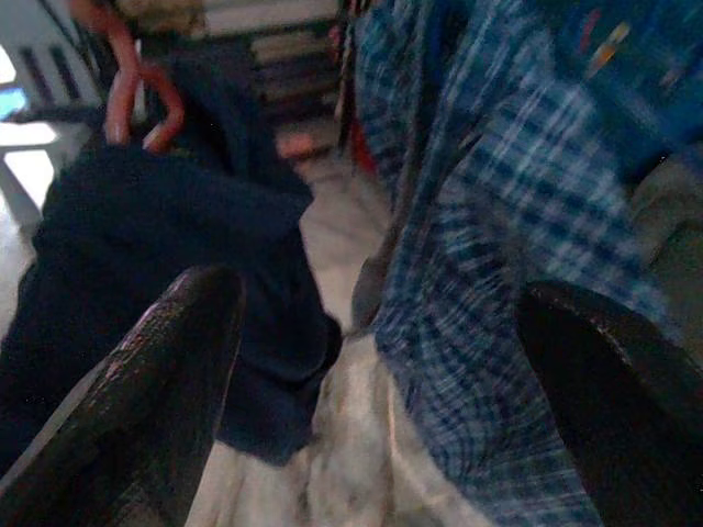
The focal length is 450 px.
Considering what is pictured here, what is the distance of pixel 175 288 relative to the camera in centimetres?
8.2

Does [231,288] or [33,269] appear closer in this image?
[231,288]

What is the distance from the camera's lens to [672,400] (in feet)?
0.198

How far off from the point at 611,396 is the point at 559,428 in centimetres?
1.9

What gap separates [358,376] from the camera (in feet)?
3.113

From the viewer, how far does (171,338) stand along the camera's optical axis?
69 millimetres

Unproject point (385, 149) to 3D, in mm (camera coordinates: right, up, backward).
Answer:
(25, 94, -382)

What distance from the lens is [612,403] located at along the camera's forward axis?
0.230ft

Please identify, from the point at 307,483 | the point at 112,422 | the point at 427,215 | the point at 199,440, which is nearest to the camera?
the point at 112,422

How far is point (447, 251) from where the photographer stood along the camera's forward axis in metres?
0.278

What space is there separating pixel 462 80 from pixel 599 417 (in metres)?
0.217

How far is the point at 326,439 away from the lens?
2.831 ft

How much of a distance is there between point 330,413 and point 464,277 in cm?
69.8

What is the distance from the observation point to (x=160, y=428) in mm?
63

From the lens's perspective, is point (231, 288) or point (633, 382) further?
point (231, 288)

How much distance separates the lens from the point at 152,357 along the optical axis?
6.5cm

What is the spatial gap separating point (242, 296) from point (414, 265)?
24.7 cm

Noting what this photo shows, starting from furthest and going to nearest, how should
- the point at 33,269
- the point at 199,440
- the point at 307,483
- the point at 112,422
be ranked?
the point at 307,483, the point at 33,269, the point at 199,440, the point at 112,422

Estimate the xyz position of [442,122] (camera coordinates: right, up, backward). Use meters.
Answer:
(0.052, 0.083, -0.271)

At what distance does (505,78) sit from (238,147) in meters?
0.146

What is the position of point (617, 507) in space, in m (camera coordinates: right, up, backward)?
(0.040, -0.038, -0.068)

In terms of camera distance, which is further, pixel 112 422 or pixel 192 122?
pixel 192 122

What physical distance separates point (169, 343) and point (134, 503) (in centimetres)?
2.2
